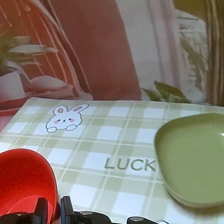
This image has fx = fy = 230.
Which is more close to camera, the red bowl at pixel (x=8, y=179) or the green square plate at pixel (x=210, y=158)? Return JSON.
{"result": "red bowl"}

Pixel (x=202, y=183): less than 10cm from camera? Return JSON.
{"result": false}

What's the z-distance of pixel (x=152, y=41) from the camera (centimeters)? Roughly is fine. Return JSON.
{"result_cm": 41}

closer to camera: pixel (x=22, y=86) or pixel (x=23, y=55)? Return JSON.
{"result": "pixel (x=23, y=55)"}

what's the real distance the red bowl at pixel (x=8, y=179) to pixel (x=22, y=86)
Measure in centimeters. Roughly is fine. Return JSON.
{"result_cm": 40}

If I'm looking through this camera, how far away is pixel (x=163, y=26) (centimeters)? Roughly is fine. Return JSON.
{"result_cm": 39}

What's the depth of pixel (x=19, y=60) in this frame (centimeters)? Roughly is fine. Return JSON.
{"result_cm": 49}

